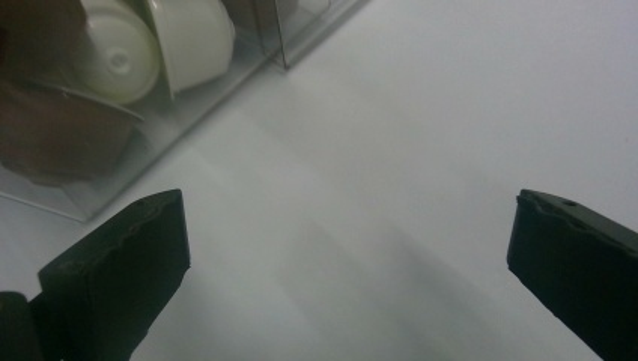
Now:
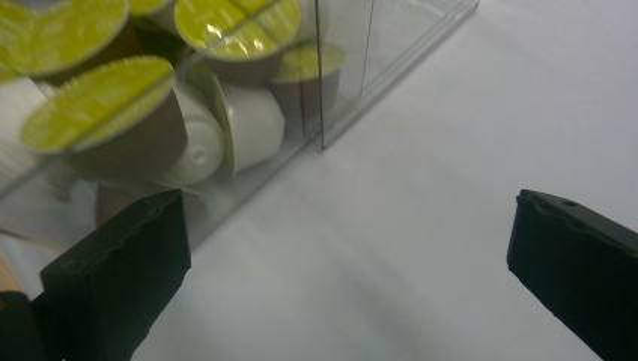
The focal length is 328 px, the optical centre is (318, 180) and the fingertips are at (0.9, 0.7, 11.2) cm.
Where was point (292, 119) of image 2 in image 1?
[244, 32]
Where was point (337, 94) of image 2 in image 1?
[298, 4]
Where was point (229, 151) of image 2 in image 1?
[163, 64]
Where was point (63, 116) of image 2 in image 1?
out of view
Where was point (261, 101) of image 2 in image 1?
[201, 3]
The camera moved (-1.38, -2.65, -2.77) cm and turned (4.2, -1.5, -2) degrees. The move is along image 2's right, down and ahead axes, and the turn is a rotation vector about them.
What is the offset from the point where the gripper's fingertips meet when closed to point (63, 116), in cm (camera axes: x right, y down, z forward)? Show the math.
Match in image 1: out of view, so can't triangulate
Estimated depth ≈ 10.6 cm
Right of the camera = (x - centre x) × depth / focal length = (63 - 318) × 10.6 / 328 = -8.2 cm
Down from the camera = (y - centre y) × depth / focal length = (116 - 180) × 10.6 / 328 = -2.1 cm
From the fingertips = (right, down, depth) - fingertips = (-8.2, -2.1, 10.6) - (0.9, 0.7, 11.2) = (-9.1, -2.8, -0.6) cm
Between the fingers? no
